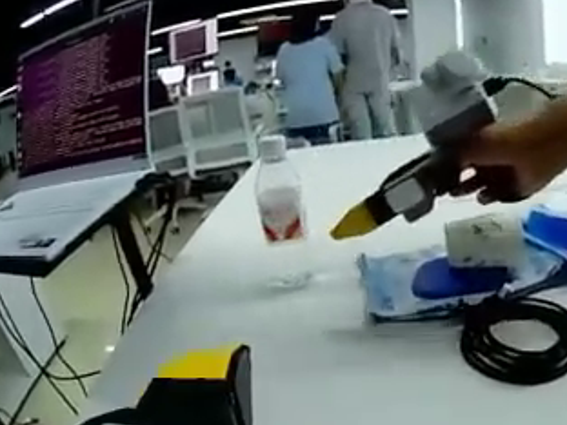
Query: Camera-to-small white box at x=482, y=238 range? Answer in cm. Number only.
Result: 36.2
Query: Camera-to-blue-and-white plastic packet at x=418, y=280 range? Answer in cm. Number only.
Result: 40.1
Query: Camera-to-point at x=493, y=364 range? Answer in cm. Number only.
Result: 26.5
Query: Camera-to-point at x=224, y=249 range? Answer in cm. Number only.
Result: 61.7
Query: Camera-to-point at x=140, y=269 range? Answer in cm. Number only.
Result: 72.4
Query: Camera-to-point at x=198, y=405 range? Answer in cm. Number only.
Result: 8.8
